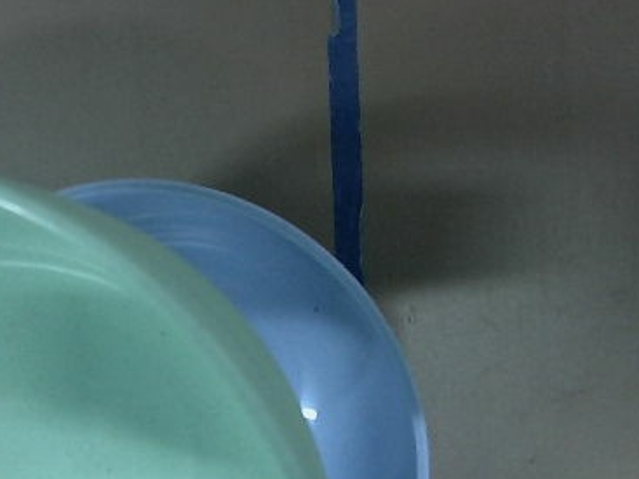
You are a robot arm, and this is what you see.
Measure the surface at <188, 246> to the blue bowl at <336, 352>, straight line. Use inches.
Roughly 2.2 inches.
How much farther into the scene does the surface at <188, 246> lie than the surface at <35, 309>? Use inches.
Roughly 2.7 inches.
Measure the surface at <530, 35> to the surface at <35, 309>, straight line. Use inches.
Roughly 6.5 inches.
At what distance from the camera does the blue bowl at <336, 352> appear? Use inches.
Roughly 9.7 inches.
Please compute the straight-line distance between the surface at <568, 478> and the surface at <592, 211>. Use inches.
Roughly 3.4 inches.
